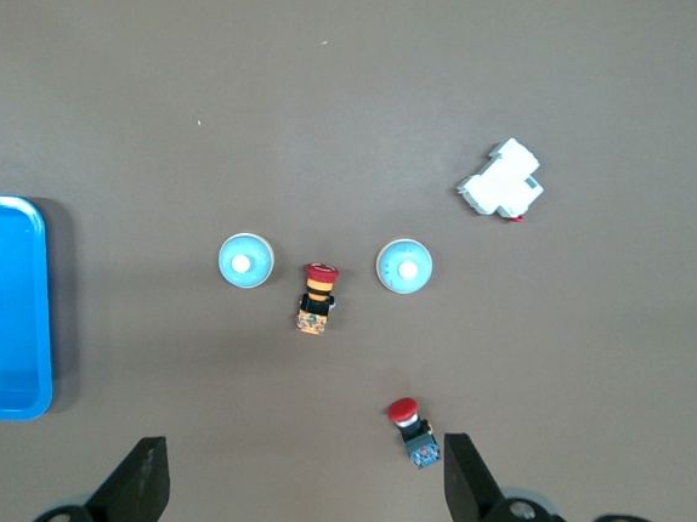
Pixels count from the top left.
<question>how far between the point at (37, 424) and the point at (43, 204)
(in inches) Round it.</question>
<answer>11</answer>
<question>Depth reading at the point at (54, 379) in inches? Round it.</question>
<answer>22</answer>
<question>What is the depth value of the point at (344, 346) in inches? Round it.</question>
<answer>22</answer>
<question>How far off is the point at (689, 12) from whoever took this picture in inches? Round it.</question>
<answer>21</answer>
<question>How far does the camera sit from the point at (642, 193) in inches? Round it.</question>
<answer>22</answer>
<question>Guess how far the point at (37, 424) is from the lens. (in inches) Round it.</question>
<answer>22</answer>
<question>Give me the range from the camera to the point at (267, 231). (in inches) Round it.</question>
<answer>22</answer>
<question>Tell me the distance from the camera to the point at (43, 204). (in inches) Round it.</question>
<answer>21</answer>
